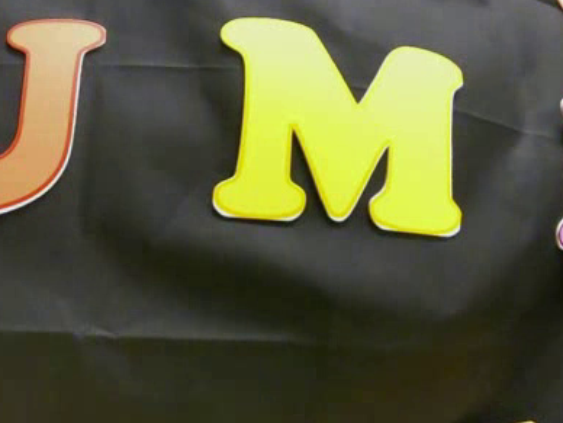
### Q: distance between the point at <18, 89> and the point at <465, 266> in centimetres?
63

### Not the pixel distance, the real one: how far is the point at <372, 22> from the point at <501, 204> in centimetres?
34

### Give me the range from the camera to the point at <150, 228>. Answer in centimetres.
50

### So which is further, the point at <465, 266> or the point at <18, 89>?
point at <465, 266>

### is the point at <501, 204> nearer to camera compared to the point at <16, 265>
no

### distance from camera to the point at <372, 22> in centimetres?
60

